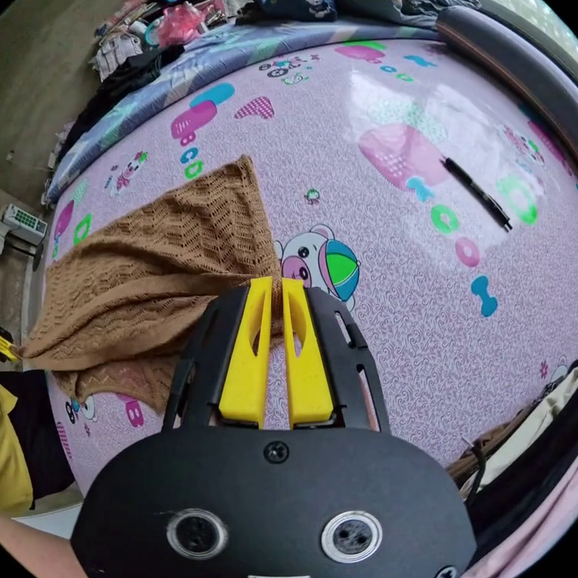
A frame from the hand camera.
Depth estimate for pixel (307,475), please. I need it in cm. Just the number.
4

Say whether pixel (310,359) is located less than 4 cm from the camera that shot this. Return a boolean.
false

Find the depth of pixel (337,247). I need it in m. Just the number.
0.28

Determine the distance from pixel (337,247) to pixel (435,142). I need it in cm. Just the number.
28

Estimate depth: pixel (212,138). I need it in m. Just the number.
0.38

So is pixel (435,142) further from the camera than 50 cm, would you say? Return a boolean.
false

